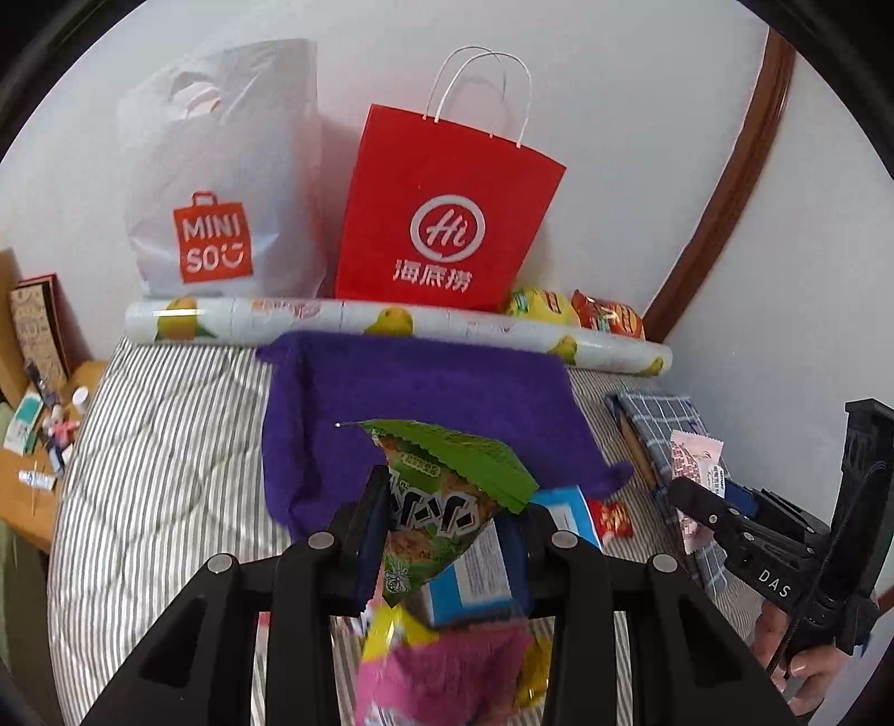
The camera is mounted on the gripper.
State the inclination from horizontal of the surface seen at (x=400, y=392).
2 deg.
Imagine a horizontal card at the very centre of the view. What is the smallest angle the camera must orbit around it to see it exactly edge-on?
39 deg.
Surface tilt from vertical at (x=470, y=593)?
86 deg.
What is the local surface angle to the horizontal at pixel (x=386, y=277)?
90 deg.
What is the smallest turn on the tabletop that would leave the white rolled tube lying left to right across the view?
13 deg.
